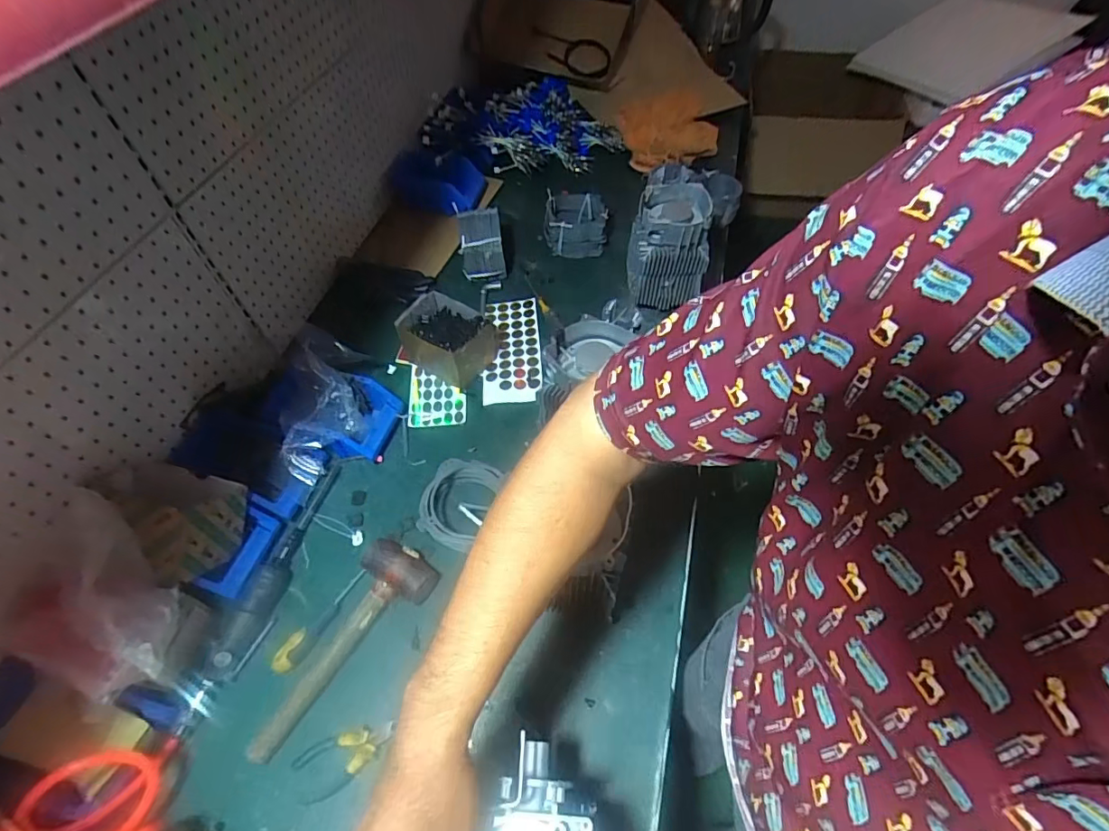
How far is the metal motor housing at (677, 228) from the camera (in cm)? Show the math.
Edge pixels: (702, 170), (646, 309)
Real size parallel to the image plane ~ 27.2 cm
Size in pixels = sqrt((702 - 646)**2 + (309 - 170)**2) = 150 px
Focal length ~ 520 px
Distance = focal length * real size / size in pixels = 520 * 27.2 / 150 = 94.3 cm
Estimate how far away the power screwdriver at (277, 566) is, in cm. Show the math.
Edge pixels: (337, 478), (205, 664)
Real size parallel to the image plane ~ 31.7 cm
Size in pixels = sqrt((337 - 205)**2 + (664 - 478)**2) = 228 px
Distance = focal length * real size / size in pixels = 520 * 31.7 / 228 = 72.3 cm
